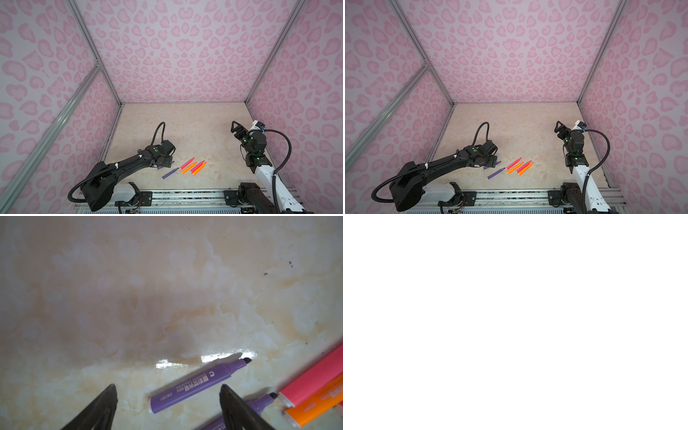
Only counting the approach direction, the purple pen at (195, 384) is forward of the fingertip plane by 28 mm.
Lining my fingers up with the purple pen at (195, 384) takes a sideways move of 32 mm to the right.
